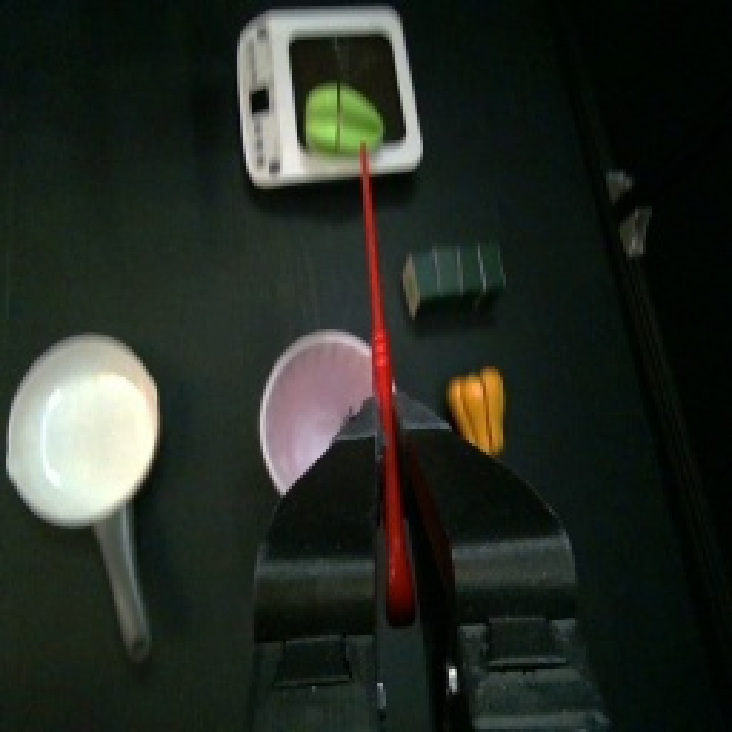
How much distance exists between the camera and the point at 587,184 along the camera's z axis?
1.622 feet

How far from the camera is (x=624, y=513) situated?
44.5 centimetres

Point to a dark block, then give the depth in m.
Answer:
(458,278), 0.418 m

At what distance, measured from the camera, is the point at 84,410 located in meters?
0.370

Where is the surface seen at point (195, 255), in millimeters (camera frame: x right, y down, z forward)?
(-155, -82, 407)

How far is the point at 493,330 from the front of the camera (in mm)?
451

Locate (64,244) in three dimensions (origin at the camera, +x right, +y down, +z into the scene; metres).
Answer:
(-0.265, -0.087, 0.391)

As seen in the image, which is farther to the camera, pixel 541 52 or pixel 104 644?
pixel 541 52

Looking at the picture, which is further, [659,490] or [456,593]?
[659,490]

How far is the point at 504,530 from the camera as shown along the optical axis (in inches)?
2.97

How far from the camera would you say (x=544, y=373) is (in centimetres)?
45.3

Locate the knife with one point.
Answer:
[381, 358]

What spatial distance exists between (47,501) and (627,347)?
54.6 centimetres

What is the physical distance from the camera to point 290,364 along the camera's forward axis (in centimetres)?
35.6

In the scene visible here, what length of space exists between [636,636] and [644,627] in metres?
0.011

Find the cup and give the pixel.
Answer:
[338, 416]

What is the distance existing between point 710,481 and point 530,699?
48.8 centimetres

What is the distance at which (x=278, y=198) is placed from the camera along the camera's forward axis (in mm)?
429

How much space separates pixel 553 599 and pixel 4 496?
42.4 cm

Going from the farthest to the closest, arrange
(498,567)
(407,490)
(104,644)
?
(104,644) → (407,490) → (498,567)
